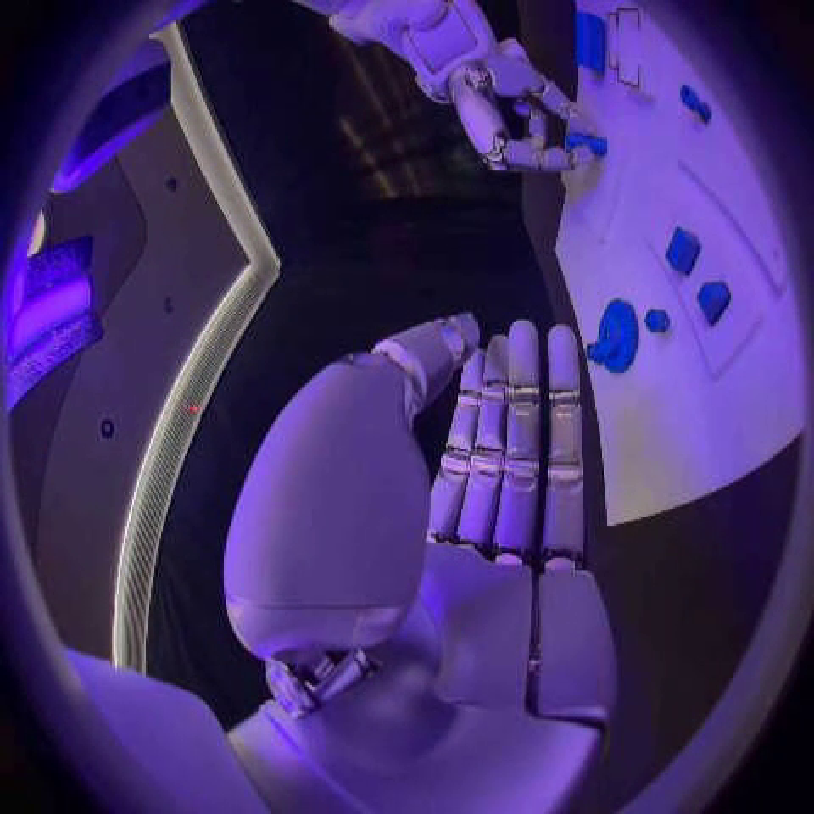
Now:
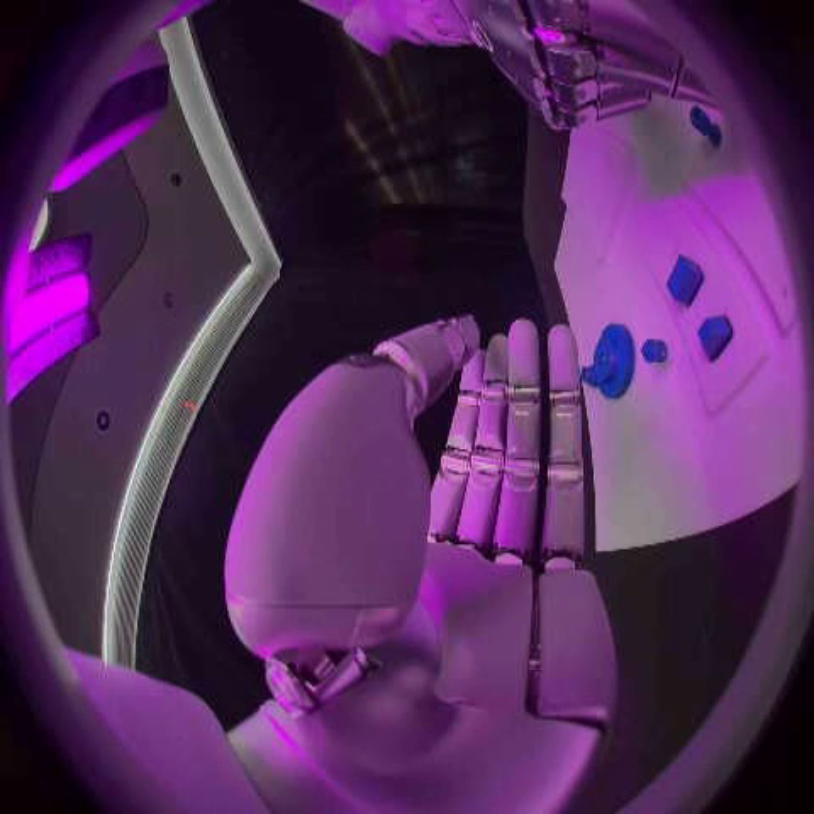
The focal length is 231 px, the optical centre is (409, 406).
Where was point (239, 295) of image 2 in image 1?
[239, 298]
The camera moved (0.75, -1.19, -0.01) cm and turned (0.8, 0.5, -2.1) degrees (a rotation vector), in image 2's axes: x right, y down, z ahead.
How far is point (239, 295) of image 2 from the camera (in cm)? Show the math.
Same point in image 1: (239, 298)
Lens distortion: too large to triangulate
Estimated depth ≈ 115.7 cm
